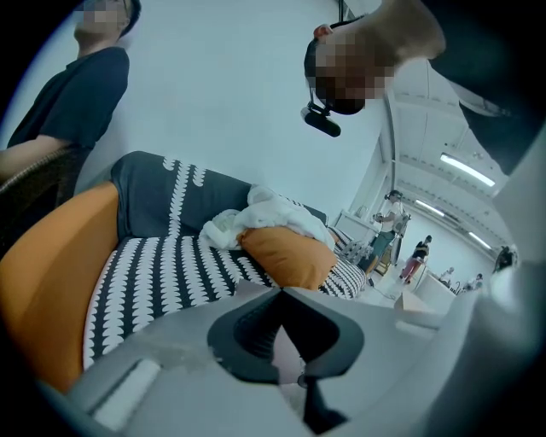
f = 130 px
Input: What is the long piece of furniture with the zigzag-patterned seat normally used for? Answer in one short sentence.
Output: It is a sofa, normally used for sitting or lounging on.
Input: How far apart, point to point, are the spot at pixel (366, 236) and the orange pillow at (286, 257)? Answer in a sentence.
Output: Going straight from the spot at pixel (366, 236) to the orange pillow at (286, 257) covers 56.0 inches.
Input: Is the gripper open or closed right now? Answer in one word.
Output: Open
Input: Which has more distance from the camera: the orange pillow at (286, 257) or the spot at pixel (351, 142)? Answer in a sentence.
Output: Of the spot at pixel (351, 142) and the orange pillow at (286, 257), the one with the larger depth is the spot at pixel (351, 142).
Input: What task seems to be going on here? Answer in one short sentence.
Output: Someone seems to be using the gripper near a sofa, perhaps to tidy the things on it, but the exact task isn't clear.
